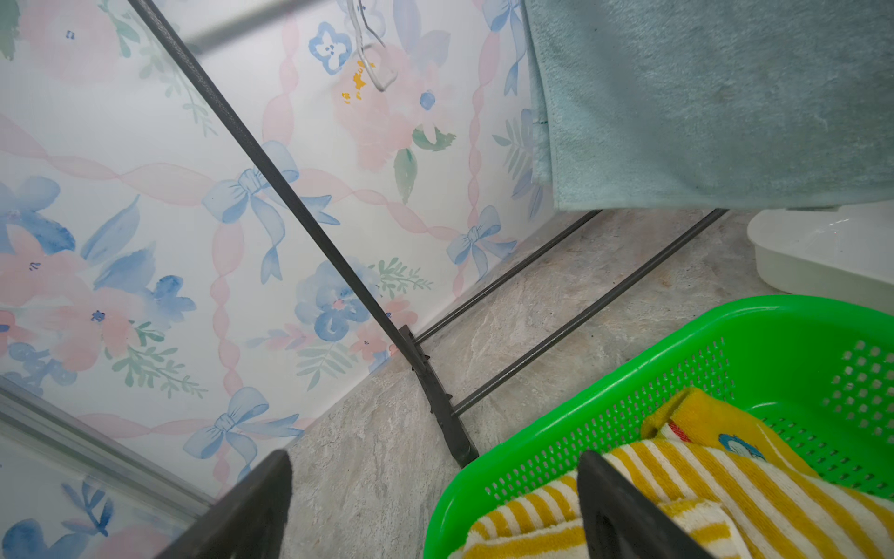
Query: If you read the photo like a line of Hebrew text, does the teal towel seen at [703, 103] come before or after the middle? Answer in JSON.
Result: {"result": "before"}
Query: Should someone behind the camera, looking the same way, grab the teal towel seen at [703, 103] with their right or left hand if they want to reach across their body? Answer in JSON.
Result: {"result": "left"}
